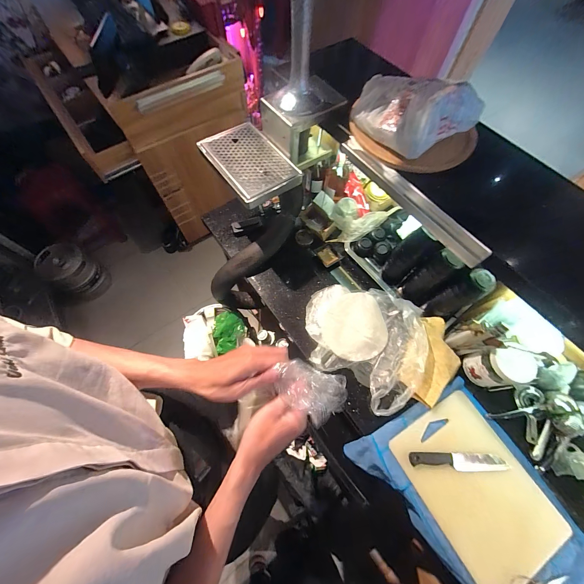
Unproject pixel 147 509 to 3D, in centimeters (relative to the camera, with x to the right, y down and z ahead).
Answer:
(-13.0, 19.5, 23.3)

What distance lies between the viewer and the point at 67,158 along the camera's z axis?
1.514 meters

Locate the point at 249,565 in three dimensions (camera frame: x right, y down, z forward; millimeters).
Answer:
(-180, 1153, 1092)

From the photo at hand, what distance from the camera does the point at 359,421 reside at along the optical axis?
67.8cm

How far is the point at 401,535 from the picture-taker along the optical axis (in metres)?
1.073

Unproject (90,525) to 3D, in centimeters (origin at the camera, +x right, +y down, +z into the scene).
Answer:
(-14.2, 16.5, 18.3)

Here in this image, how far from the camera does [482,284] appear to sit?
57.4cm

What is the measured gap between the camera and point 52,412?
22.4 cm

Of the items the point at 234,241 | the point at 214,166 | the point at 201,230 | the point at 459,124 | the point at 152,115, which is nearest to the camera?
the point at 459,124

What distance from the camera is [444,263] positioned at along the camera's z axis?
61.7 centimetres

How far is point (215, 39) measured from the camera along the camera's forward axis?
111.7 cm

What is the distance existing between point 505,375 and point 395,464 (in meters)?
0.325

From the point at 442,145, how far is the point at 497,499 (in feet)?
2.593

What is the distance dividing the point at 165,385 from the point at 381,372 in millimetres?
532

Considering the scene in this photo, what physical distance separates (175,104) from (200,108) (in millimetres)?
110

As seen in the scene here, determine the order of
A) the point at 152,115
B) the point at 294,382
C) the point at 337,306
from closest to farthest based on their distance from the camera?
1. the point at 294,382
2. the point at 337,306
3. the point at 152,115

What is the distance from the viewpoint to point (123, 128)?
3.483ft

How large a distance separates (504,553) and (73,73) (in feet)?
7.763

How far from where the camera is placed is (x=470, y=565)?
537mm

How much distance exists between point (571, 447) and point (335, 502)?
683 mm

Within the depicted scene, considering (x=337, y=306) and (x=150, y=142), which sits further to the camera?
(x=150, y=142)

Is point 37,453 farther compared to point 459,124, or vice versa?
point 459,124
